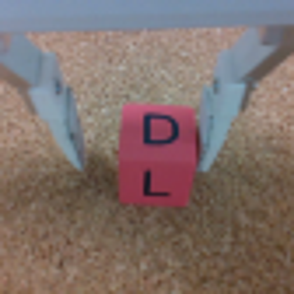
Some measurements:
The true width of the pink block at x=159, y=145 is 3.2 cm.
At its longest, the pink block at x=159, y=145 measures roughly 4.6 cm.
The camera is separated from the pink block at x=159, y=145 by 15.9 cm.
